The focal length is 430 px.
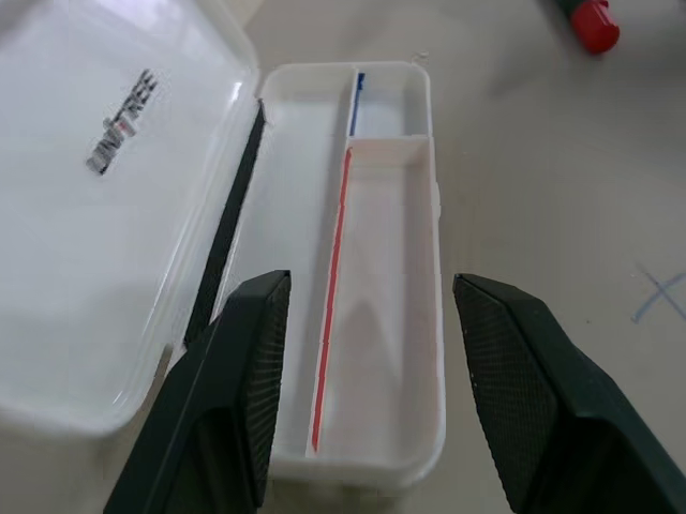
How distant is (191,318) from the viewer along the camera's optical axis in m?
0.147

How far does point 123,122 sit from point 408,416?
0.442ft

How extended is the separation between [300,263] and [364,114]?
9.6 centimetres

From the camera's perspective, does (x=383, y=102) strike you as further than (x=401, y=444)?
Yes

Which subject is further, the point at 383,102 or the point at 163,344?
the point at 383,102

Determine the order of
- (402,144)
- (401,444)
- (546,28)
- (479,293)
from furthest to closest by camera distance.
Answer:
(546,28), (402,144), (401,444), (479,293)

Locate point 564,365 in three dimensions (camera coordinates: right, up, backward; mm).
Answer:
(33, -16, -62)

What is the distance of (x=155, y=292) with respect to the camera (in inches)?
5.95

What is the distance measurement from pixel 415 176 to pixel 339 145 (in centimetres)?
4.2

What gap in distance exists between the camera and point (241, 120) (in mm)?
214

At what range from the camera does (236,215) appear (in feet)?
0.583

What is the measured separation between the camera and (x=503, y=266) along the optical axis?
155 millimetres

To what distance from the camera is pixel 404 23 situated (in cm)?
26.8

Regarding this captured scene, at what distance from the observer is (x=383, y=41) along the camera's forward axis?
0.836ft

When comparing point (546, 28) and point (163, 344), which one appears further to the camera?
point (546, 28)

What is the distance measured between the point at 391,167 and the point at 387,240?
0.138 ft

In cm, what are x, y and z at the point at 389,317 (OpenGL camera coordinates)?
(1.7, -2.1, -15.0)

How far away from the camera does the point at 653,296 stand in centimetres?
14.4

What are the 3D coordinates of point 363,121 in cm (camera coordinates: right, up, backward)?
(1.1, 6.9, -21.3)

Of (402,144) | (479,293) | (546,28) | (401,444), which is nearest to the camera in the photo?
(479,293)

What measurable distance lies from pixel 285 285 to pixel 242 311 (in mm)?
20

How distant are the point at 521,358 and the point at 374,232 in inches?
4.33

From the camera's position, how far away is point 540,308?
0.240ft
